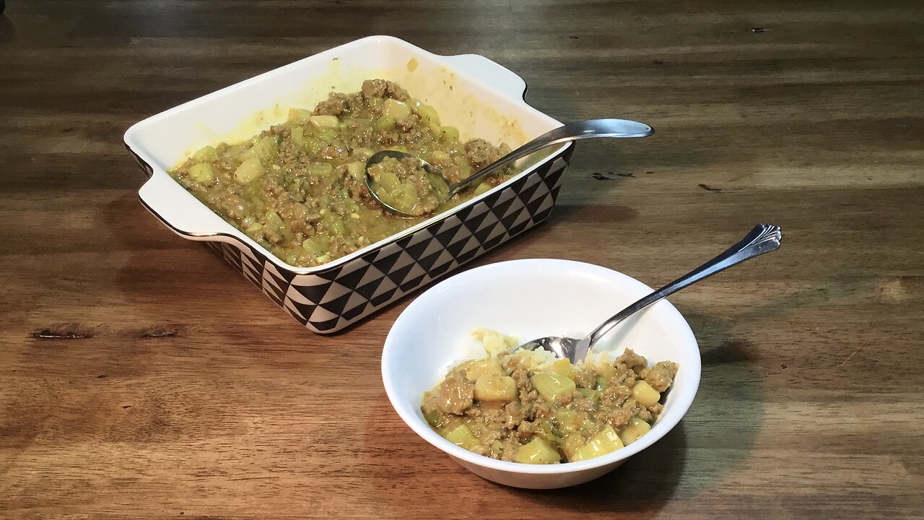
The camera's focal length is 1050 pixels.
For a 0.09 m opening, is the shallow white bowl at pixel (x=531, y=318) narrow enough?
No
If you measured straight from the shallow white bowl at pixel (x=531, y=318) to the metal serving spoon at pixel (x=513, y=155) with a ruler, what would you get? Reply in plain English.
Straight-line distance, the shallow white bowl at pixel (x=531, y=318) to the metal serving spoon at pixel (x=513, y=155): 0.123 m.
